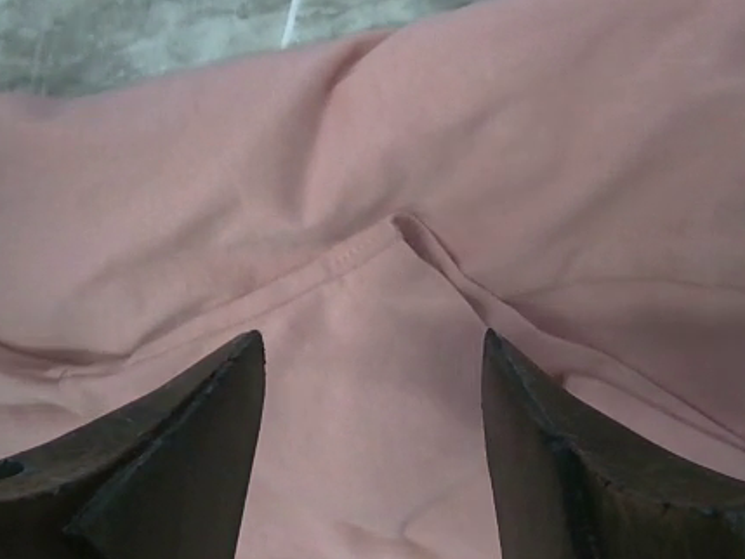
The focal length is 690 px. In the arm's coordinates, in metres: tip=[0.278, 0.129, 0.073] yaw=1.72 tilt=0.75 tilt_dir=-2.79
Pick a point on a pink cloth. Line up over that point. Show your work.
Pink cloth: pixel (613, 162)
Where the gripper would land: (412, 304)
Error right in the image ~ 0.056 m
Error up in the image ~ 0.041 m
Image right, in the arm's axes = (cos(yaw), sin(yaw)) = (cos(1.72), sin(1.72)) = (-0.149, 0.989)
Image up, in the arm's axes = (-sin(yaw), cos(yaw)) = (-0.989, -0.149)
Move = error right * image right + error up * image up = 0.056 * (-0.149, 0.989) + 0.041 * (-0.989, -0.149) = (-0.049, 0.049) m
Target = tip + move = (0.278, 0.129) + (-0.049, 0.049) = (0.229, 0.178) m
Distance to move = sqrt((-0.049)**2 + 0.049**2) = 0.069 m
Lined up before moving (within 0.02 m)? 0.069 >= 0.02, so no
